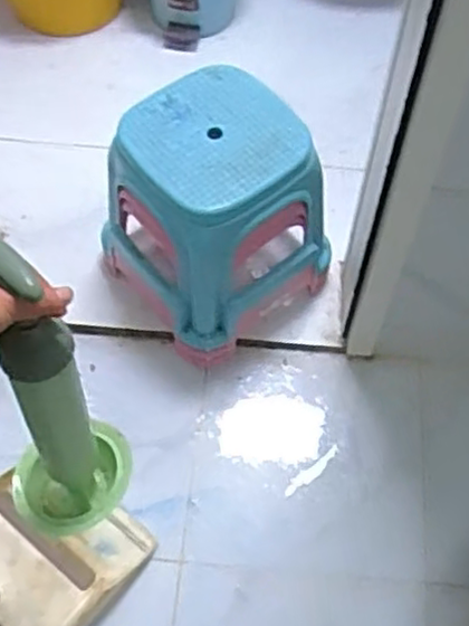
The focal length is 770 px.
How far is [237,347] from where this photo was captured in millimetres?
1444

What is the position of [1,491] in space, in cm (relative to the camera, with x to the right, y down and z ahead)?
(-37.2, 28.2, 128.1)

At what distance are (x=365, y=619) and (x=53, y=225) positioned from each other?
0.90 m

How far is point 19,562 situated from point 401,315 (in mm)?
721

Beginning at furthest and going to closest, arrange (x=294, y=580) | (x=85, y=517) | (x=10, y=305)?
(x=294, y=580) → (x=85, y=517) → (x=10, y=305)

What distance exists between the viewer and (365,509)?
132.3 cm

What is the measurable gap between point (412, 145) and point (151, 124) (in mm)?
417

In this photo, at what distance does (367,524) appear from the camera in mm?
1310

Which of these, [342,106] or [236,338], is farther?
[342,106]

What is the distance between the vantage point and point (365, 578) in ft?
4.17

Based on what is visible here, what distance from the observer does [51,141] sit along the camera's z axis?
64.19 inches

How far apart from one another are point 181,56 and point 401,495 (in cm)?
105.6

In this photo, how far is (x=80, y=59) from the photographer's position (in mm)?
1710

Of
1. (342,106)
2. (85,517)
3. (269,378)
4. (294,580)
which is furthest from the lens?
(342,106)

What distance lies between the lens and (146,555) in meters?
1.29

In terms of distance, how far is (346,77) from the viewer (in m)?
1.64

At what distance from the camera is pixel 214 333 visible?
54.20 inches

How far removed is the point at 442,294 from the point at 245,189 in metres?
0.37

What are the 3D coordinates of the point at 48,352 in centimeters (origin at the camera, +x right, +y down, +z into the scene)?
(-15.4, 3.2, 65.1)

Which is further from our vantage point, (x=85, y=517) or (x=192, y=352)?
(x=192, y=352)

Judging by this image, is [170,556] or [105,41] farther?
[105,41]

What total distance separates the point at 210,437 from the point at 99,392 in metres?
0.21

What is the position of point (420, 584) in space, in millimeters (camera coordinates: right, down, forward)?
(299, 431, 1258)
